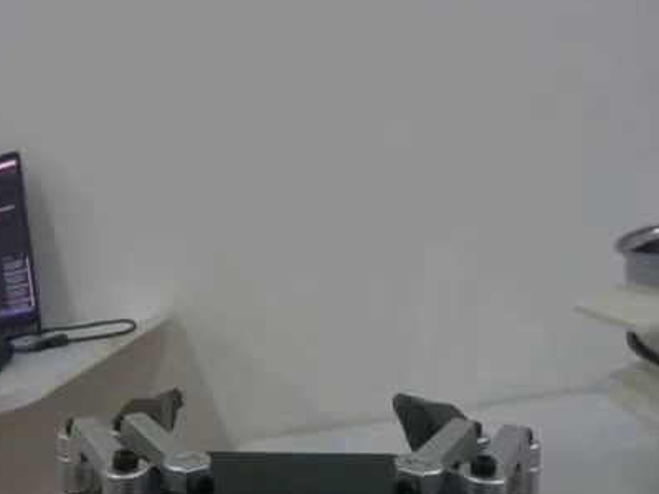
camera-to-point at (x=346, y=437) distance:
0.687 m.
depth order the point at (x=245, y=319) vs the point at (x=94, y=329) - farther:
The point at (x=245, y=319).
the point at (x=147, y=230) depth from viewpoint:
0.738 m.
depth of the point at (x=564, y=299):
0.691 m.
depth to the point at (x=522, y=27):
0.676 m.
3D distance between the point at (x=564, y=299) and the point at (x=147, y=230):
0.546 m.
